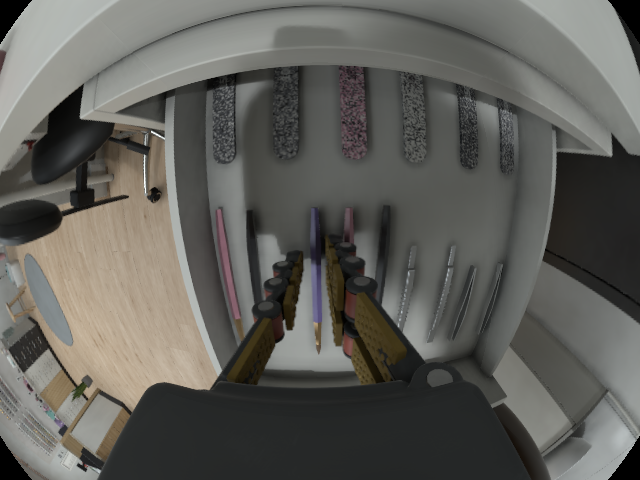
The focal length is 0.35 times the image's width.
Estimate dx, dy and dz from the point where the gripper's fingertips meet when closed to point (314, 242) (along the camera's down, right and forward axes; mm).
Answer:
(-21, 0, 17)

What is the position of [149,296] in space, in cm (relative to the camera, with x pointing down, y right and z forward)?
(31.6, -95.4, 98.7)

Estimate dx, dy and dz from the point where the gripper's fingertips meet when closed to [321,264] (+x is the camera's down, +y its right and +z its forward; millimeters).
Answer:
(-1, 5, 33)

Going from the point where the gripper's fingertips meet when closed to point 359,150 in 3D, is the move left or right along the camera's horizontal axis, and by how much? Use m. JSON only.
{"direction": "right", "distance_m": 0.035}

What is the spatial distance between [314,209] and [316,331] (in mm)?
122

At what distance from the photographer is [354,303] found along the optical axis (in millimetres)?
98

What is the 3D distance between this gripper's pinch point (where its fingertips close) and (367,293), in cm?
7.8

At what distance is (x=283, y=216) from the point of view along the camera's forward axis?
7.37 inches

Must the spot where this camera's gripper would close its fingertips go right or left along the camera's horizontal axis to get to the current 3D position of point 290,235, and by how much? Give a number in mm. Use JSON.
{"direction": "left", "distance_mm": 21}

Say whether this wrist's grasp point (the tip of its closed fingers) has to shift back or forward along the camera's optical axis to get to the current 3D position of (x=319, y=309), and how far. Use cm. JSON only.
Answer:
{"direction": "forward", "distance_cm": 3.8}

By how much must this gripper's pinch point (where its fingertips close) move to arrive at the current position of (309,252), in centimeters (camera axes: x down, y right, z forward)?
(-1.2, -0.5, 3.0)

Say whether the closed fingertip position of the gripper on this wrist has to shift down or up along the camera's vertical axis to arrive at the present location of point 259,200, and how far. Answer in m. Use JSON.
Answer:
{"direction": "up", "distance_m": 0.056}

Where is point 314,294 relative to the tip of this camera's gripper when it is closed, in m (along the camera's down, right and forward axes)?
(0.027, -0.001, 0.033)

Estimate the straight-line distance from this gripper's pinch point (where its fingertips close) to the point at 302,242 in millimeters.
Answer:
35

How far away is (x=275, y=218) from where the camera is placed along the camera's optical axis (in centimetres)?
18.7

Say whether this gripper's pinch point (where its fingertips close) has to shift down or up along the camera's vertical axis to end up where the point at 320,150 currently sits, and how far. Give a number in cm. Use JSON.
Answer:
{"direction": "up", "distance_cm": 9.4}

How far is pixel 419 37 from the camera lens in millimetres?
55

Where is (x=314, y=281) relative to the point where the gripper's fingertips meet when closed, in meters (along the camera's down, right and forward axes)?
(0.014, -0.001, 0.029)
